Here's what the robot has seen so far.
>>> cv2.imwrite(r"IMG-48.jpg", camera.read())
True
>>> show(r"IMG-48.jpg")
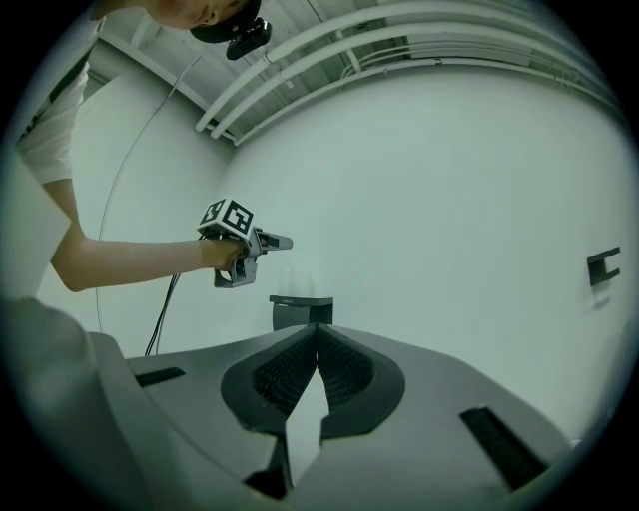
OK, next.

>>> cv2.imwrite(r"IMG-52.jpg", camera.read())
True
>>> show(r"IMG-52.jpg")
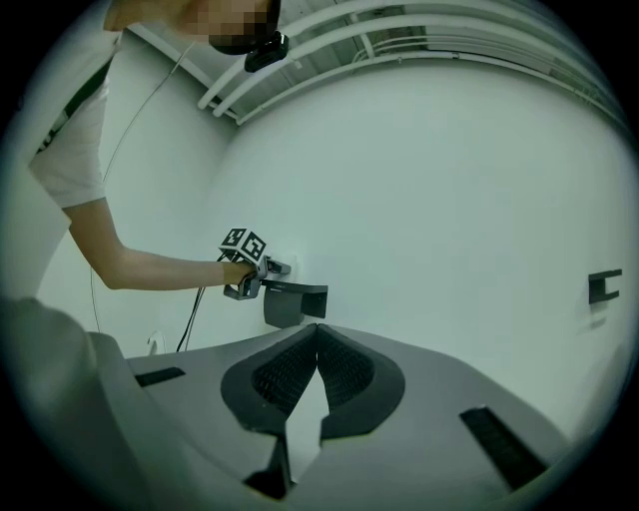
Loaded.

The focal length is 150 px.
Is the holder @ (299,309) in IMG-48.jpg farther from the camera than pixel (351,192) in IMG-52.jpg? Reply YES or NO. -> NO
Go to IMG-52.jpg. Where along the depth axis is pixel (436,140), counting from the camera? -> ~35.9 cm
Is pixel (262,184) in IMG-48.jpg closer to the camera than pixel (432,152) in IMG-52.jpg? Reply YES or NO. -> NO
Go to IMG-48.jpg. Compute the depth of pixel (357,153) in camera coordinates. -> ~53.8 cm
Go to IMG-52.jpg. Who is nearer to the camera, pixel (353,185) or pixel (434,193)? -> pixel (434,193)
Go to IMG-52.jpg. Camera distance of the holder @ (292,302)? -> ~35.5 cm
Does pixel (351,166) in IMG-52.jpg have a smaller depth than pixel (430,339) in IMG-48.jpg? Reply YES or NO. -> NO
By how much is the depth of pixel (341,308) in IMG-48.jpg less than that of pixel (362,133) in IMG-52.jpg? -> 7.4 cm
